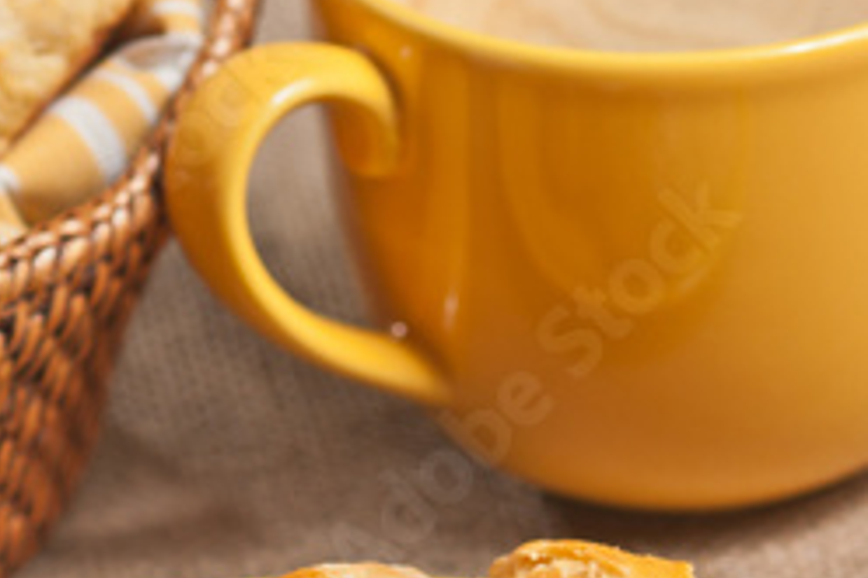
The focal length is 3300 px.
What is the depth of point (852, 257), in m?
0.603
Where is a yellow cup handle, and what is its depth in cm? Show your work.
Pixel: (225, 201)
Opposite edges: (239, 54), (341, 373)
Size in pixels = √((341 - 239)² + (373 - 54)²) = 335 px
Actual size ≈ 6.2 cm
Depth = focal length · actual size / size in pixels = 3300 · 6.2 / 335 = 61.1 cm
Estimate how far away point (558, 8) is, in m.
0.636
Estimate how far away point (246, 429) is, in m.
0.716
